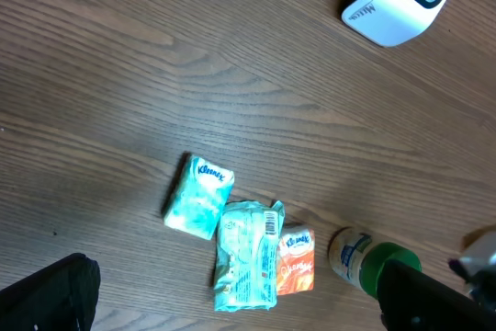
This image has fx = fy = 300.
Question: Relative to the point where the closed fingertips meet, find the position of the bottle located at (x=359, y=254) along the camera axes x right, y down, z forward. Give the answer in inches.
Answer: (5.5, 2.5, 9.3)

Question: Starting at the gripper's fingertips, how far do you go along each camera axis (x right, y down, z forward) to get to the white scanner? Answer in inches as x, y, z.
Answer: (6.9, -7.7, 9.3)

